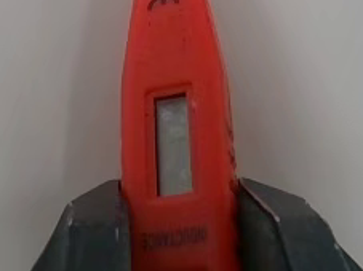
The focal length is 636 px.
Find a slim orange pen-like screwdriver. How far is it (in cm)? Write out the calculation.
Location: (171, 26)
Opposite edges: (120, 147), (232, 142)
Span in the image = sqrt((232 - 120)**2 + (147 - 142)**2) = 112 px
Actual span ~ 1.7 cm
Distance = focal length * actual span / span in the image = 636 * 1.7 / 112 = 9.7 cm
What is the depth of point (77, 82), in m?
0.108
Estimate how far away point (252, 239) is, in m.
0.082
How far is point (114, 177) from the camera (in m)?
0.100
